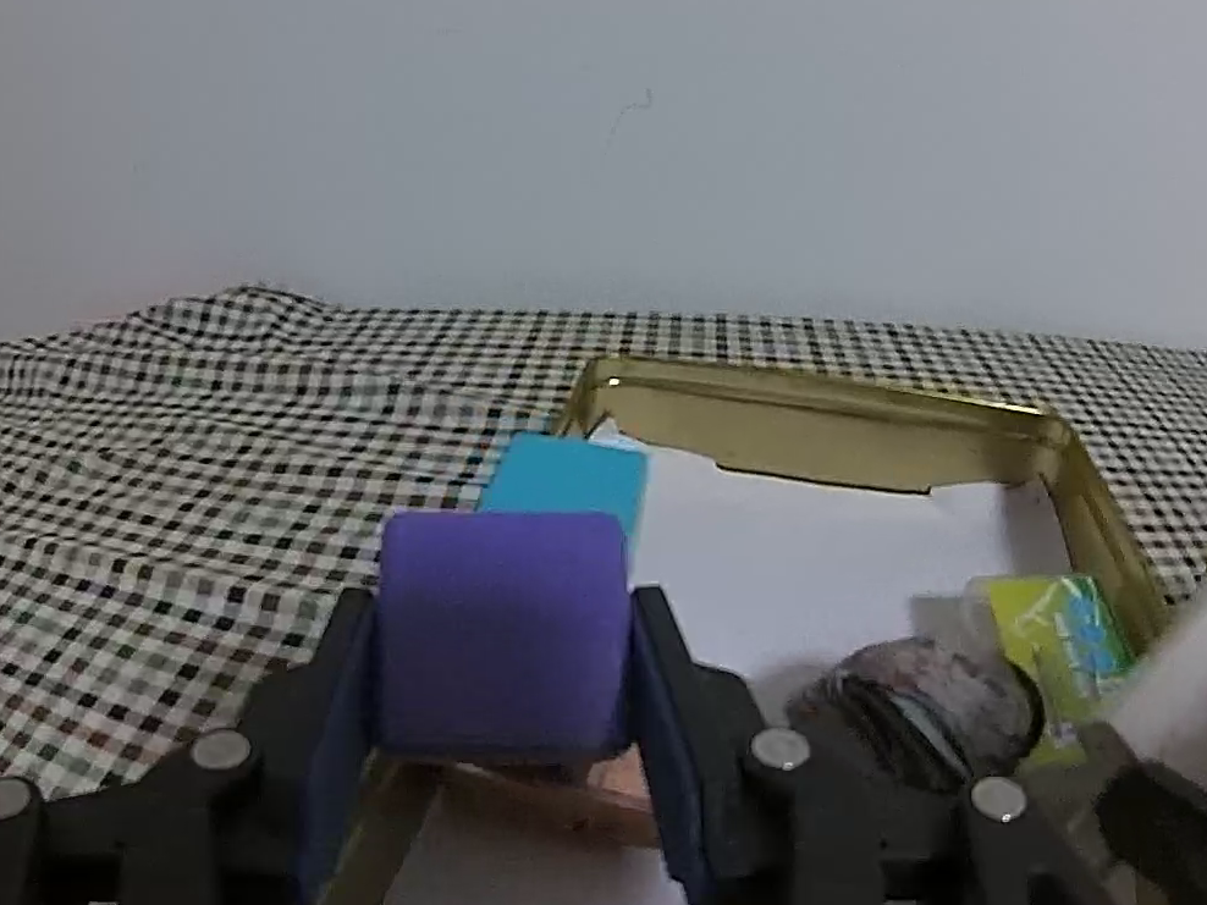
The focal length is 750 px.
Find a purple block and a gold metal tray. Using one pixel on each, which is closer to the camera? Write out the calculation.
Purple block: at (505, 612), depth: about 9.6 cm
Gold metal tray: at (755, 419), depth: about 24.7 cm
Compare the depths: 9.6 < 24.7
Answer: purple block
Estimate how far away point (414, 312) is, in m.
0.410
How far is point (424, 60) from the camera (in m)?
0.349
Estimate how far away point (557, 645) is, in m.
0.096
